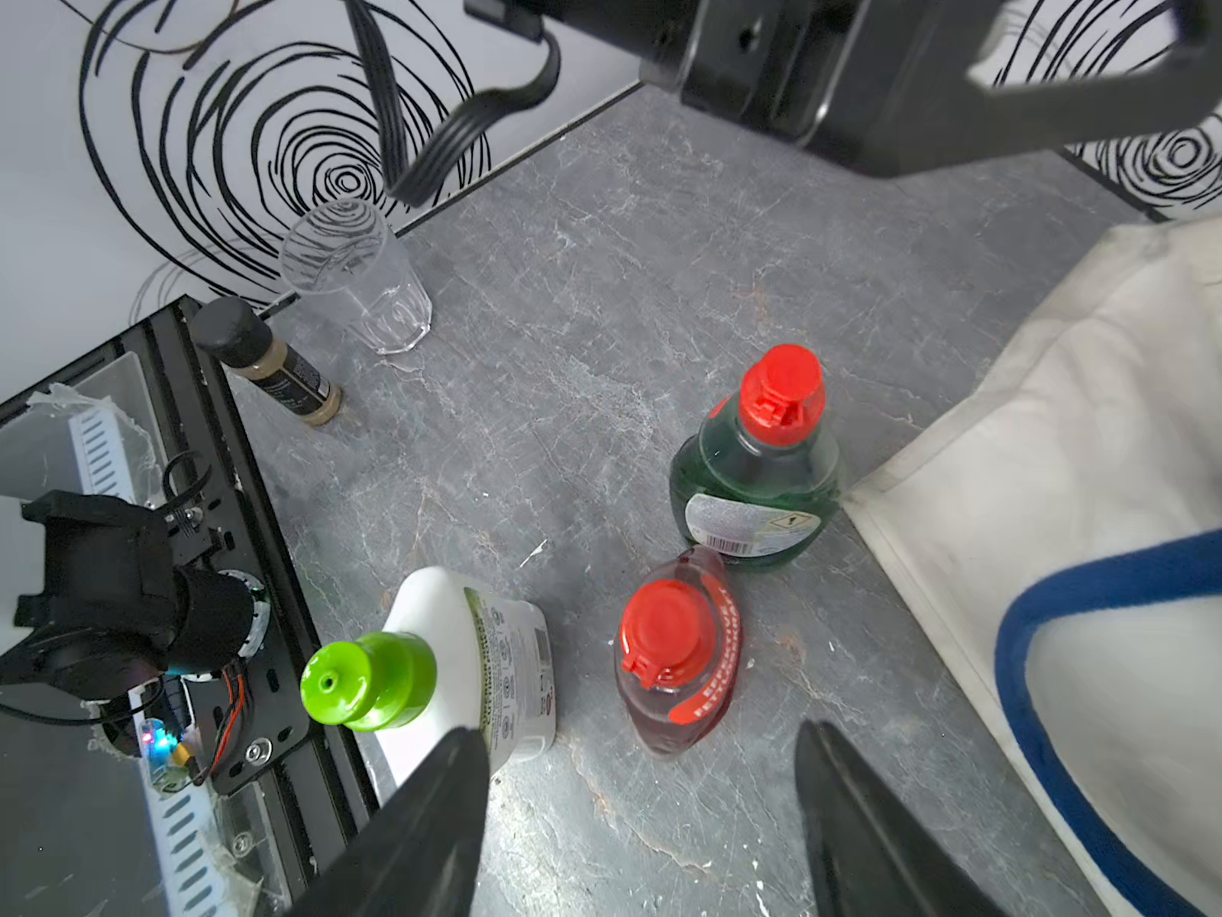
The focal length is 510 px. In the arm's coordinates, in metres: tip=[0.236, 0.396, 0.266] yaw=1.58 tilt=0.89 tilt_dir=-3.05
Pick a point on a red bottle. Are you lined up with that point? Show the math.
Red bottle: pixel (675, 667)
Going straight down, the gripper lands at: (667, 726)
Offset right in the image ≈ 0.005 m
Offset up in the image ≈ 0.016 m
Image right, in the arm's axes = (cos(yaw), sin(yaw)) = (cos(1.58), sin(1.58)) = (-0.009, 1.000)
Image up, in the arm's axes = (-sin(yaw), cos(yaw)) = (-1.000, -0.009)
Move = offset right × image right + offset up × image up = 0.005 × (-0.009, 1.000) + 0.016 × (-1.000, -0.009) = (-0.016, 0.005) m
New position = tip + move = (0.236, 0.396) + (-0.016, 0.005) = (0.220, 0.401) m
Length of the move = √((-0.016)² + 0.005²) = 0.017 m
Lined up (within 0.02 m)? 0.017 < 0.02, so yes
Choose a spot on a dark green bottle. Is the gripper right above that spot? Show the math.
Dark green bottle: pixel (755, 477)
Going straight down, the gripper lands at: (667, 726)
Offset right in the image ≈ 0.038 m
Offset up in the image ≈ 0.086 m
Image right, in the arm's axes = (cos(yaw), sin(yaw)) = (cos(1.58), sin(1.58)) = (-0.009, 1.000)
Image up, in the arm's axes = (-sin(yaw), cos(yaw)) = (-1.000, -0.009)
Move = offset right × image right + offset up × image up = 0.038 × (-0.009, 1.000) + 0.086 × (-1.000, -0.009) = (-0.086, 0.037) m
New position = tip + move = (0.236, 0.396) + (-0.086, 0.037) = (0.150, 0.433) m
Length of the move = √((-0.086)² + 0.037²) = 0.094 m
Lined up (within 0.02 m)? 0.094 ≥ 0.02, so no
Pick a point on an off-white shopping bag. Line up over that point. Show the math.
Off-white shopping bag: pixel (1110, 477)
Going straight down, the gripper lands at: (667, 726)
Offset right in the image ≈ 0.158 m
Offset up in the image ≈ 0.076 m
Image right, in the arm's axes = (cos(yaw), sin(yaw)) = (cos(1.58), sin(1.58)) = (-0.009, 1.000)
Image up, in the arm's axes = (-sin(yaw), cos(yaw)) = (-1.000, -0.009)
Move = offset right × image right + offset up × image up = 0.158 × (-0.009, 1.000) + 0.076 × (-1.000, -0.009) = (-0.077, 0.157) m
New position = tip + move = (0.236, 0.396) + (-0.077, 0.157) = (0.159, 0.553) m
Length of the move = √((-0.077)² + 0.157²) = 0.175 m
Lined up to begin with (within 0.02 m)? 0.175 ≥ 0.02, so no
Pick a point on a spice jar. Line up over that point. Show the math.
Spice jar: pixel (270, 361)
Going straight down, the gripper lands at: (667, 726)
Offset right in the image ≈ -0.283 m
Offset up in the image ≈ 0.211 m
Image right, in the arm's axes = (cos(yaw), sin(yaw)) = (cos(1.58), sin(1.58)) = (-0.009, 1.000)
Image up, in the arm's axes = (-sin(yaw), cos(yaw)) = (-1.000, -0.009)
Move = offset right × image right + offset up × image up = -0.283 × (-0.009, 1.000) + 0.211 × (-1.000, -0.009) = (-0.208, -0.285) m
New position = tip + move = (0.236, 0.396) + (-0.208, -0.285) = (0.028, 0.111) m
Length of the move = √((-0.208)² + (-0.285)²) = 0.353 m
Lined up to begin with (within 0.02 m)? 0.353 ≥ 0.02, so no
